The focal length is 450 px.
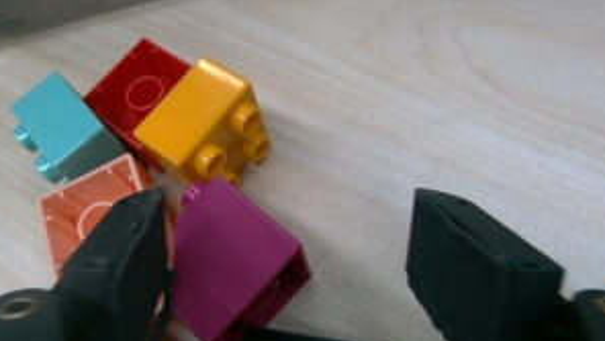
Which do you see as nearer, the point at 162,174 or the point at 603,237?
the point at 603,237

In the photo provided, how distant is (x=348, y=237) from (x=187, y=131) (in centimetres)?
5.7

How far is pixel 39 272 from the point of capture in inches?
5.49

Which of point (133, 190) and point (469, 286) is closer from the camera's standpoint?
point (469, 286)

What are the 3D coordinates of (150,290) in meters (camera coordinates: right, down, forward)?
(-0.028, 0.022, 0.078)

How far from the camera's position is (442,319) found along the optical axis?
87 millimetres

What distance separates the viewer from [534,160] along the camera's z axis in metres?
0.141

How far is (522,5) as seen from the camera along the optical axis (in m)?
0.166

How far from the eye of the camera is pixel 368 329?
123mm

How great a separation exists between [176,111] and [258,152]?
31 mm

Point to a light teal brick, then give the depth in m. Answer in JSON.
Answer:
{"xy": [58, 129], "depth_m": 0.125}

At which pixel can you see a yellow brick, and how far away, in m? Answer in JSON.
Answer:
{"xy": [201, 117], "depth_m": 0.121}

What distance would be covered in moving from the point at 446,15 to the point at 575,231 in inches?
3.34

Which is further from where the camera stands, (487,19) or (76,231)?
(487,19)

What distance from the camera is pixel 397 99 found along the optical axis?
15.5 cm

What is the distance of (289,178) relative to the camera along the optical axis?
14.6 centimetres

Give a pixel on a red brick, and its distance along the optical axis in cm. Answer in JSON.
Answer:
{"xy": [135, 88], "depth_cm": 14.2}

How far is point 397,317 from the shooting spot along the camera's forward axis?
0.124m

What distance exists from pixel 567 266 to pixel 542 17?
0.284 feet

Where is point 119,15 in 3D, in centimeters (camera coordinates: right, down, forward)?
(-7.9, -6.7, 18.7)

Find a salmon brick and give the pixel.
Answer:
(84, 217)

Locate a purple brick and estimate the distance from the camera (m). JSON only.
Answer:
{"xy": [236, 260], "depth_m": 0.093}
